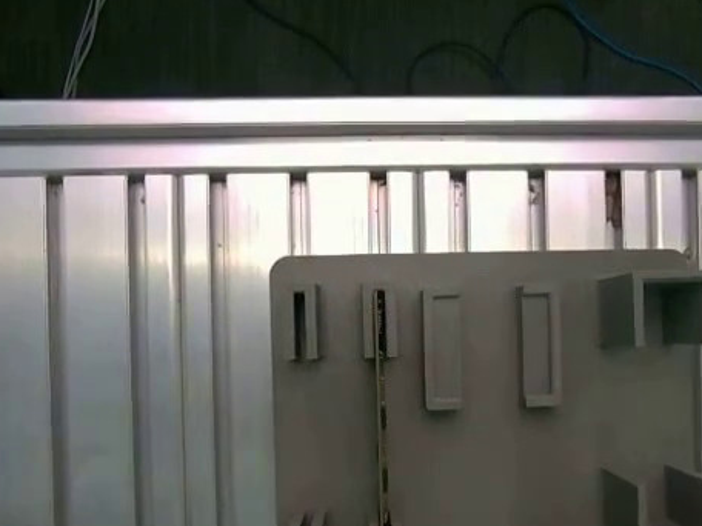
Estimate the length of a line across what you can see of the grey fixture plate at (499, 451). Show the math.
Actual size ≈ 20.7 cm
Opposite edges: (277, 475), (694, 468)
Size in the image = √((694 - 277)² + (475 - 468)²) = 417 px
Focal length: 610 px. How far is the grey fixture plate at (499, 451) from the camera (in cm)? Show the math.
Distance from the camera = focal length · actual size / size in the image = 610 · 20.7 / 417 = 30.3 cm
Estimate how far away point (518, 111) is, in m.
0.305
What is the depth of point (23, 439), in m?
0.296
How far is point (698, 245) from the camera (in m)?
0.310
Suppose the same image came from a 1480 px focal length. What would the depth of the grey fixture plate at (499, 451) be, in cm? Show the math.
Distance from the camera = focal length · actual size / size in the image = 1480 · 20.7 / 417 = 73.5 cm
